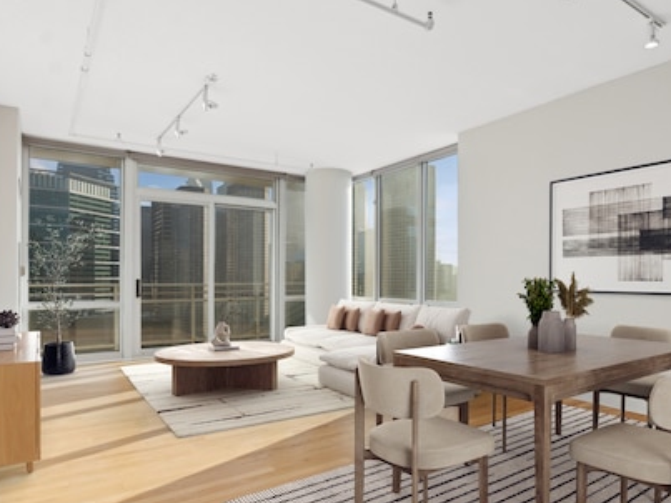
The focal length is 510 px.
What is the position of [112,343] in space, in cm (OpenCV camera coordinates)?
(-301, 129, 744)

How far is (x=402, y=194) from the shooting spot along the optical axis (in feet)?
24.9

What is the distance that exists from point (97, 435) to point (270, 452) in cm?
139

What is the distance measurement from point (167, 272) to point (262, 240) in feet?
5.06

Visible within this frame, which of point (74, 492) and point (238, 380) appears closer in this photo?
point (74, 492)

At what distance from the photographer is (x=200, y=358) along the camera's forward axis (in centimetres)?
480

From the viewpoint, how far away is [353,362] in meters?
4.80

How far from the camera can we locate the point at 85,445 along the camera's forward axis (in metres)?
3.70

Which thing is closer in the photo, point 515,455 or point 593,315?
point 515,455

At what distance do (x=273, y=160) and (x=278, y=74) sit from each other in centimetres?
324

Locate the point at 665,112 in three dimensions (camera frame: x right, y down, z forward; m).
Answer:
(2.64, -1.11, 3.87)

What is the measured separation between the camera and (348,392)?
4.79 meters

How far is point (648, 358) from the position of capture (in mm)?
2331

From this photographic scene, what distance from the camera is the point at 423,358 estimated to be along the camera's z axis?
2471 mm

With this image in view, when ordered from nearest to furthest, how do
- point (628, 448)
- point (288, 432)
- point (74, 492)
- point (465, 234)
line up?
1. point (628, 448)
2. point (74, 492)
3. point (288, 432)
4. point (465, 234)

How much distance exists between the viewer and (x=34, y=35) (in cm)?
411

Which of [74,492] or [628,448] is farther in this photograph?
[74,492]

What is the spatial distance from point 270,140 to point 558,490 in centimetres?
531

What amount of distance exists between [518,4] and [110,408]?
4494 mm

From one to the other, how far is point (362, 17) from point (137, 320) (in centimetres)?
554

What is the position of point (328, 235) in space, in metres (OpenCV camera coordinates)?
(-0.06, -0.23, 8.20)

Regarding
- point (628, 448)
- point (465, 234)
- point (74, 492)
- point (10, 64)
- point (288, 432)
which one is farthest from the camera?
point (465, 234)

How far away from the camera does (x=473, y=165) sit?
569 centimetres
